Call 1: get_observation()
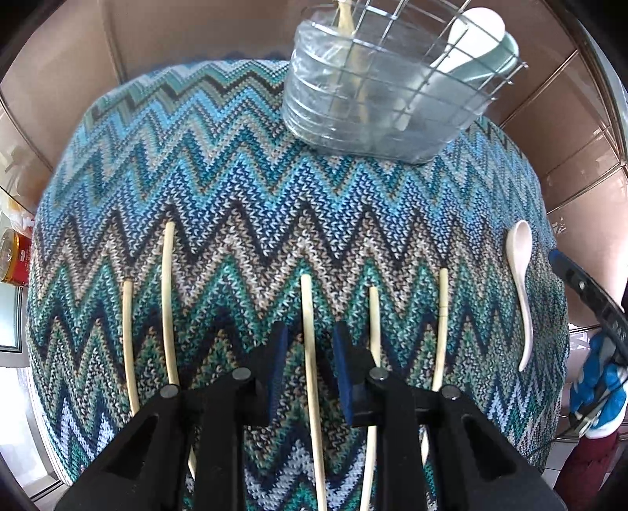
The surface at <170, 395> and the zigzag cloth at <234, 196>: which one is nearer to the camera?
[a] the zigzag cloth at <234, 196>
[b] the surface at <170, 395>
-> b
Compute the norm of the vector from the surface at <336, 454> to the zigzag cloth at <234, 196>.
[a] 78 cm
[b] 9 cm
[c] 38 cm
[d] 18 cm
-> d
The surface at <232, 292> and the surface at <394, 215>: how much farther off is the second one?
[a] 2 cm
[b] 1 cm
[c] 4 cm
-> c
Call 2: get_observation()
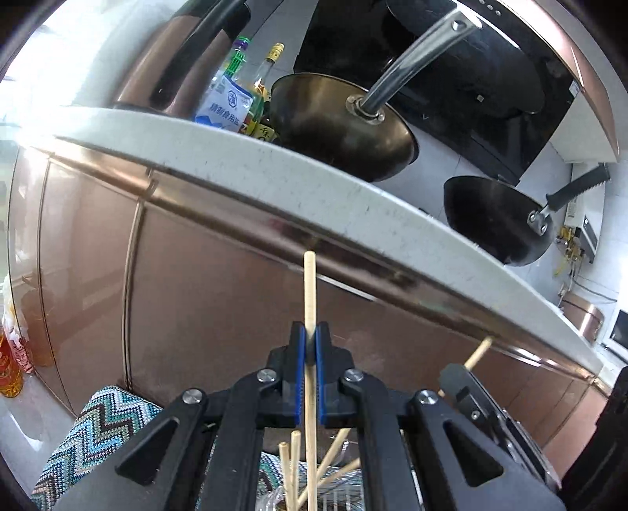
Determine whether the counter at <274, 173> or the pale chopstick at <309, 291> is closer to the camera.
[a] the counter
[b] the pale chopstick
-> b
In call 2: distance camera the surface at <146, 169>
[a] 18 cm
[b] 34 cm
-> a
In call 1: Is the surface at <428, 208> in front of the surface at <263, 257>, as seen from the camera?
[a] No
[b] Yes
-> a
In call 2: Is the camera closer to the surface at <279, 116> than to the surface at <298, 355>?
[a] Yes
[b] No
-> b
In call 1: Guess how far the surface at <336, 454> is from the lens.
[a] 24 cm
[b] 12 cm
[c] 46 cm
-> b
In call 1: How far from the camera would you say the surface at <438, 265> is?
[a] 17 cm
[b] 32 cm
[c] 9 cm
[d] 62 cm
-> a
